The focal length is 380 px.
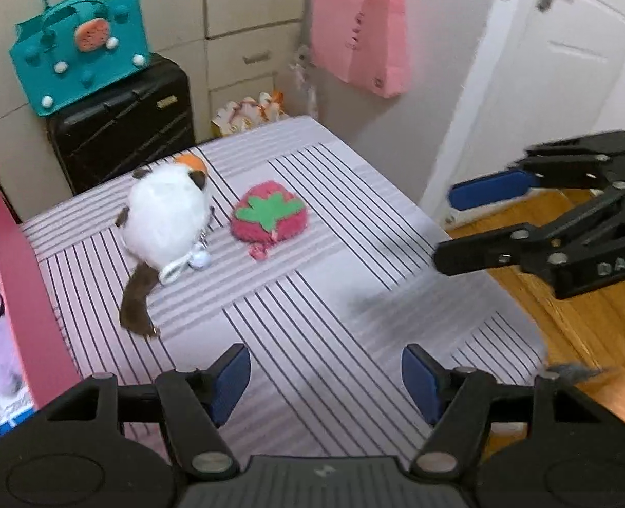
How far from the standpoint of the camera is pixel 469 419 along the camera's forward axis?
2.94 inches

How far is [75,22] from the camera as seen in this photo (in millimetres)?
561

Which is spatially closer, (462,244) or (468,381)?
(468,381)

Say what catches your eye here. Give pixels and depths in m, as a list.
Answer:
- white door (549,74): 0.857 m
- wooden floor (585,305): 1.160 m
- white plush bird (167,218): 0.275 m
- pink paper bag (359,38): 0.868 m
- striped table (318,331): 0.295 m
- red strawberry plush (269,220): 0.320 m

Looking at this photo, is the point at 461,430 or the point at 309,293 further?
the point at 309,293

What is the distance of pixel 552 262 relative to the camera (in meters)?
0.131

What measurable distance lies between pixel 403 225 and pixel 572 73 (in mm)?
1038

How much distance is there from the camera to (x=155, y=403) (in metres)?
0.092

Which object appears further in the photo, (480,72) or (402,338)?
(480,72)

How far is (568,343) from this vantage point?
3.459ft

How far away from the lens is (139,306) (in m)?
0.279

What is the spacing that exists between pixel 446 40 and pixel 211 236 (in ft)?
2.375

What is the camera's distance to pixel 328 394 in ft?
0.864

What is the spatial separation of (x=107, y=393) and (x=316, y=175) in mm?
351

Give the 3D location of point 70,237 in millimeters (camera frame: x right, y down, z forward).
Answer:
(-238, -18, 323)

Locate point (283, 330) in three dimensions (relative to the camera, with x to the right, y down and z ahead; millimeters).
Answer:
(-23, 59, 292)

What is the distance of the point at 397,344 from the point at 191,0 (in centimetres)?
102.6

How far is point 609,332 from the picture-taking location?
1091 mm
